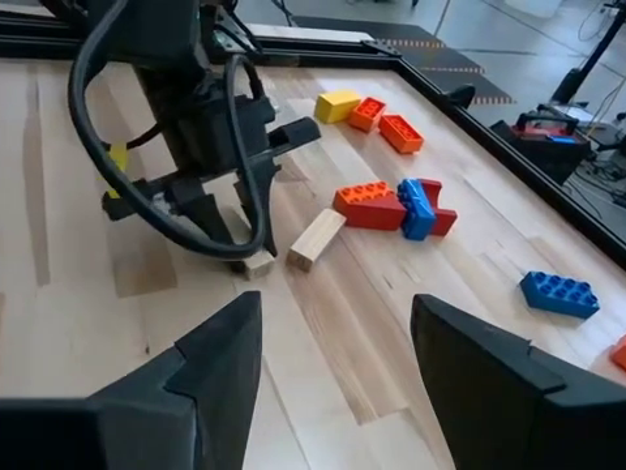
Q1. So which is further, pixel <526, 336> or pixel <243, 389>?
A1. pixel <526, 336>

Q2. Estimate the camera's range to pixel <5, 150>.
A2. 39.7 centimetres

Q3. depth of pixel <491, 415>
A3. 7.0 centimetres

Q4. How far back from the lens is pixel <30, 102>?
A4. 46.2 centimetres

Q5. What is the depth value of pixel <583, 413>?
A5. 5.1 centimetres

Q6. Checking: how far is pixel <286, 52> from my camera right now?
A6. 69.8 centimetres

Q7. Based on this photo, what's the distance between pixel <286, 52> and pixel <526, 336>?
A7. 55.4 centimetres

